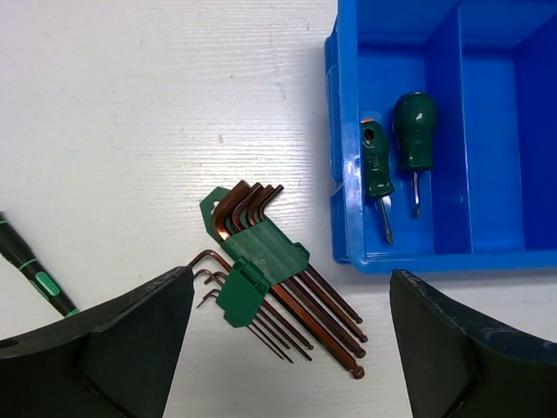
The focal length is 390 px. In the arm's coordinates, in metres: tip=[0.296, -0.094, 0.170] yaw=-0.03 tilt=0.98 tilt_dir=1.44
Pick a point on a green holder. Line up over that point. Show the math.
Green holder: at (266, 257)
Spot straight below the gripper: (269, 272)
Offset right in the image ≈ -0.002 m
Offset up in the image ≈ 0.012 m
Image right, in the arm's axes = (cos(yaw), sin(yaw)) = (cos(-0.03), sin(-0.03)) = (1.000, -0.030)
Image up, in the arm's axes = (-sin(yaw), cos(yaw)) = (0.030, 1.000)
Move = offset right × image right + offset up × image up = -0.002 × (1.000, -0.030) + 0.012 × (0.030, 1.000) = (-0.002, 0.012) m
New position = tip + move = (0.296, -0.094) + (-0.002, 0.012) = (0.294, -0.082) m
Distance to move = √((-0.002)² + 0.012²) = 0.012 m
Lined up before the move (within 0.02 m)? 0.012 < 0.02, so yes
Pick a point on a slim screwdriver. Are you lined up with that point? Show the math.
Slim screwdriver: at (376, 176)
Spot straight below the gripper: (269, 272)
Offset right in the image ≈ 0.078 m
Offset up in the image ≈ 0.072 m
Image right, in the arm's axes = (cos(yaw), sin(yaw)) = (cos(-0.03), sin(-0.03)) = (1.000, -0.030)
Image up, in the arm's axes = (-sin(yaw), cos(yaw)) = (0.030, 1.000)
Move = offset right × image right + offset up × image up = 0.078 × (1.000, -0.030) + 0.072 × (0.030, 1.000) = (0.080, 0.070) m
New position = tip + move = (0.296, -0.094) + (0.080, 0.070) = (0.376, -0.024) m
Distance to move = √(0.080² + 0.070²) = 0.106 m
Lined up (within 0.02 m)? 0.106 ≥ 0.02, so no
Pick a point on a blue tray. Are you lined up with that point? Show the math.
Blue tray: at (522, 73)
Spot straight below the gripper: (269, 272)
Offset right in the image ≈ 0.211 m
Offset up in the image ≈ 0.168 m
Image right, in the arm's axes = (cos(yaw), sin(yaw)) = (cos(-0.03), sin(-0.03)) = (1.000, -0.030)
Image up, in the arm's axes = (-sin(yaw), cos(yaw)) = (0.030, 1.000)
Move = offset right × image right + offset up × image up = 0.211 × (1.000, -0.030) + 0.168 × (0.030, 1.000) = (0.216, 0.162) m
New position = tip + move = (0.296, -0.094) + (0.216, 0.162) = (0.512, 0.068) m
Distance to move = √(0.216² + 0.162²) = 0.270 m
Lined up (within 0.02 m)? 0.270 ≥ 0.02, so no
